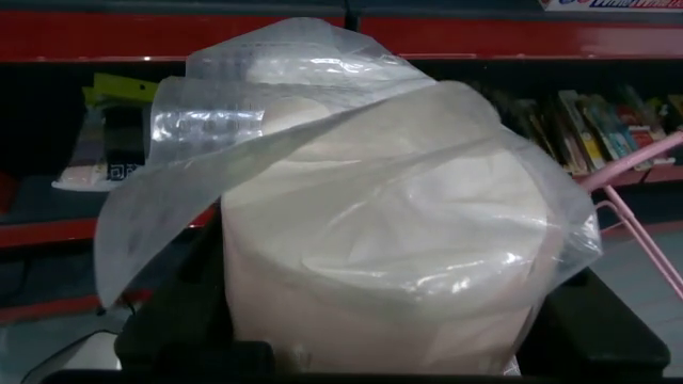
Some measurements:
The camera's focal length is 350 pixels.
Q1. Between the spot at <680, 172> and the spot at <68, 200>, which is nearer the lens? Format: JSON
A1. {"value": "spot at <68, 200>"}

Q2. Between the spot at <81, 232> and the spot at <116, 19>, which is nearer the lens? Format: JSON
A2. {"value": "spot at <116, 19>"}

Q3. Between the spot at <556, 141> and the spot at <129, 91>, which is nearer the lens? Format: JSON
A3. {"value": "spot at <129, 91>"}

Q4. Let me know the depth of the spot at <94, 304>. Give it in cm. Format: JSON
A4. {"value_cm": 95.5}

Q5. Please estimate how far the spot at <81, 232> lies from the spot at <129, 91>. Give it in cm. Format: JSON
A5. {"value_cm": 28.8}

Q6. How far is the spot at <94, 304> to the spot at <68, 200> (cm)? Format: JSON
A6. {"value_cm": 45.4}

